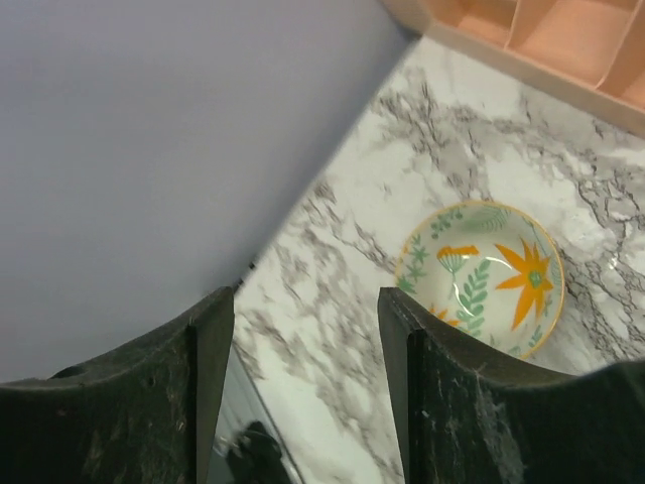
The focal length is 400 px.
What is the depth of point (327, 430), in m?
0.40
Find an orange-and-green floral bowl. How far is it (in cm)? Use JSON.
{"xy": [480, 264], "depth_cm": 32.3}
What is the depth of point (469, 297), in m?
0.33
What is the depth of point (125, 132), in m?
0.36
